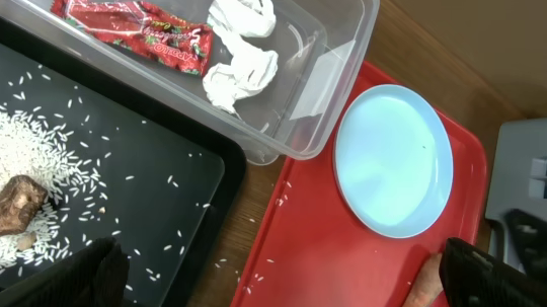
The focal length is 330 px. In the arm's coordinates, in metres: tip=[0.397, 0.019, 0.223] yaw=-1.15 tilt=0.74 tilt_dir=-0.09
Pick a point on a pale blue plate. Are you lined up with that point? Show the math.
Pale blue plate: at (392, 143)
Spot straight below the gripper: (179, 214)
Gap right in the picture ≈ 0.255 m
Gap up in the picture ≈ 0.085 m
Picture right, in the arm's axes = (cos(yaw), sin(yaw)) = (cos(-1.15), sin(-1.15)) = (0.408, -0.913)
Picture up, in the arm's axes = (-sin(yaw), cos(yaw)) = (0.913, 0.408)
Move = gap right * picture right + gap up * picture up = 0.255 * (0.408, -0.913) + 0.085 * (0.913, 0.408) = (0.182, -0.198) m
New position = tip + move = (0.397, 0.019) + (0.182, -0.198) = (0.579, -0.179) m
Length of the move = sqrt(0.182^2 + (-0.198)^2) = 0.269 m
Lined up (within 0.02 m)? 0.269 >= 0.02, so no
